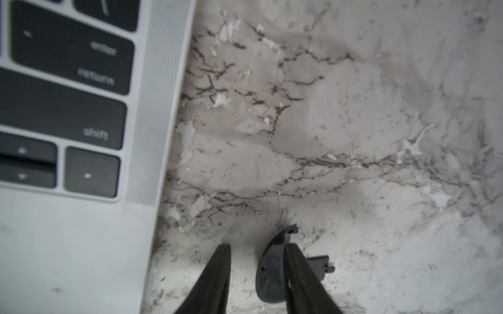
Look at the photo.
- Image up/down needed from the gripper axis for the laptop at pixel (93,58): up
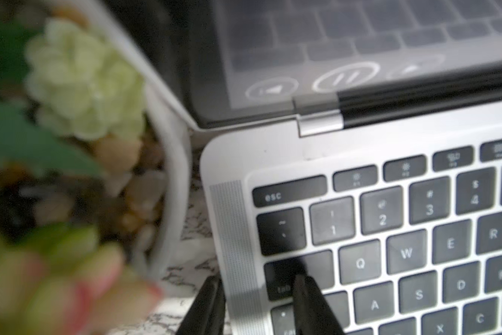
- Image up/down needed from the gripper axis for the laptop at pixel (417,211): up
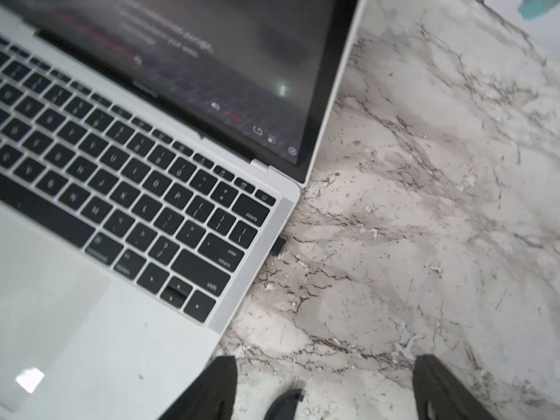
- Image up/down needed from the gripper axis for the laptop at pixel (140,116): up
